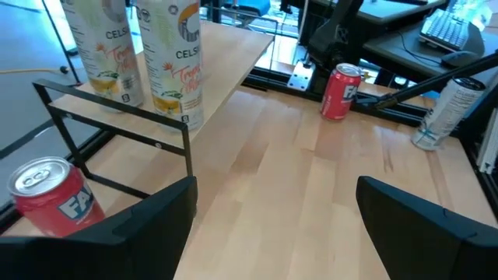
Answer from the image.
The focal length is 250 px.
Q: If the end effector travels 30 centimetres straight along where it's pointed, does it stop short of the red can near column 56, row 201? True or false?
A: False
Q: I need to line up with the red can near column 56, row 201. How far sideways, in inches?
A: Estimate: 8.6 inches left.
